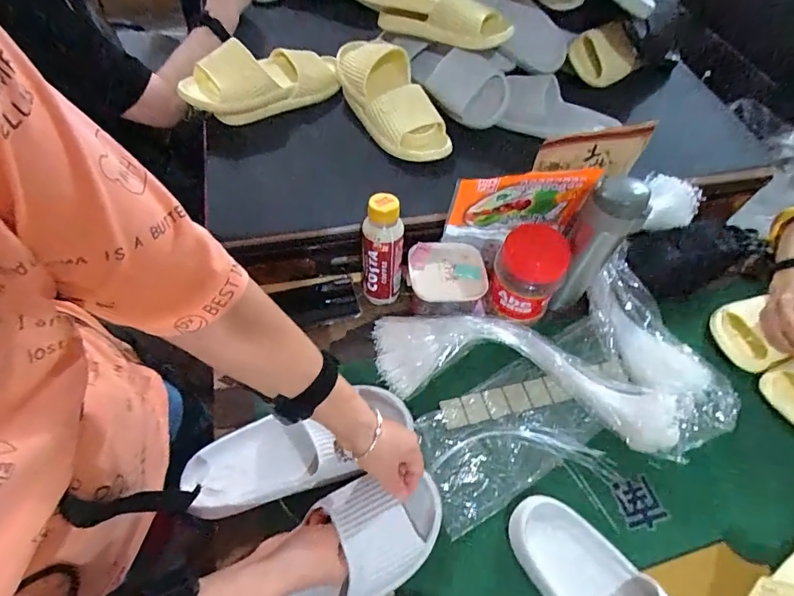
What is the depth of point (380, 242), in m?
0.601
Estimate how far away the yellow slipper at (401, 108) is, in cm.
73.5
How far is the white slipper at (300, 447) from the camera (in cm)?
50.7
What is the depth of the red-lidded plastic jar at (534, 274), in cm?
61.6
